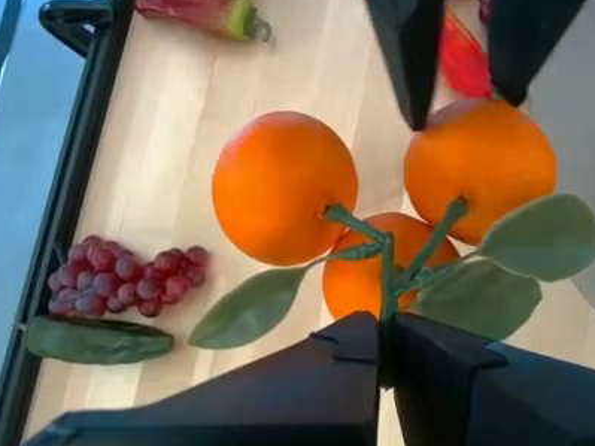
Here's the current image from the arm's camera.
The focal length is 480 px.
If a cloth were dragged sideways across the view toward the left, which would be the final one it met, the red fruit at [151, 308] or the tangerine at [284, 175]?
the red fruit
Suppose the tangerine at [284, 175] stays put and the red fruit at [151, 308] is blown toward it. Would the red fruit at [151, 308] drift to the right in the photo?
yes
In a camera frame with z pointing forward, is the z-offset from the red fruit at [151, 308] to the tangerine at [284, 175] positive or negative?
negative
